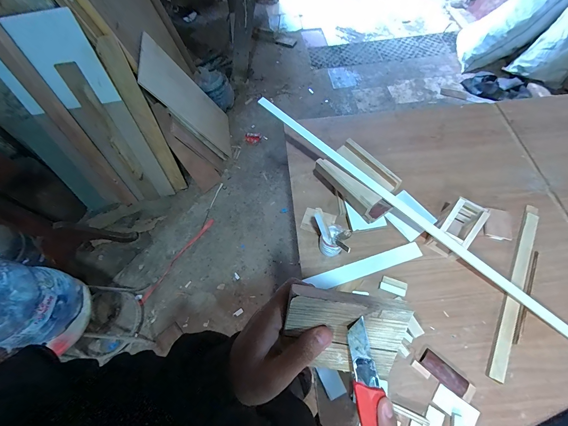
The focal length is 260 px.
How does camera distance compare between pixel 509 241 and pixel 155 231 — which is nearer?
pixel 509 241

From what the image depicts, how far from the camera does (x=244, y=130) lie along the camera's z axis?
6.379 ft

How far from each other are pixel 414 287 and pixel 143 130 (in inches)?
58.69

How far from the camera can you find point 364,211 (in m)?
0.692

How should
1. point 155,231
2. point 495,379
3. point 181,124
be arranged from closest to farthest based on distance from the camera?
point 495,379 → point 181,124 → point 155,231

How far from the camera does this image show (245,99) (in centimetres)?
212.3

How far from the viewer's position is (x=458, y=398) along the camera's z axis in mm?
587

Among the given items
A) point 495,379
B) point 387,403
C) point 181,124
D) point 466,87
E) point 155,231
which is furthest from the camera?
point 466,87

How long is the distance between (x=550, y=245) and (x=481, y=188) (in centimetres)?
22.5

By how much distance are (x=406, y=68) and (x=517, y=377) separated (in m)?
2.339

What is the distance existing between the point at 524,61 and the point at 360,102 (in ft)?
4.240

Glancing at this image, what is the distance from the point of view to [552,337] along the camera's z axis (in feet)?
2.028

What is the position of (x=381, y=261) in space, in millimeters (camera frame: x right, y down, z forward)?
(268, 134, 729)

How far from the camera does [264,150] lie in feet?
6.067

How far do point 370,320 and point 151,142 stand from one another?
5.433 feet

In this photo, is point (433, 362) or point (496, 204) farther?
point (496, 204)

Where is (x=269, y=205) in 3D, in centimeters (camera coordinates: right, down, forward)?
(-9.0, -5.0, 167.7)

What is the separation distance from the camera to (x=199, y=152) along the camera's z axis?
5.388 ft

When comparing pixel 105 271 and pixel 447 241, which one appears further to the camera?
pixel 105 271

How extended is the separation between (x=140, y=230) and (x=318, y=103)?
61.39 inches

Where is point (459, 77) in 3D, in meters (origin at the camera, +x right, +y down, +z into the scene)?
(1.429, -1.106, 2.148)

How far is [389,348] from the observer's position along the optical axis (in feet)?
0.798

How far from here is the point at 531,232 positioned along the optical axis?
2.422 feet
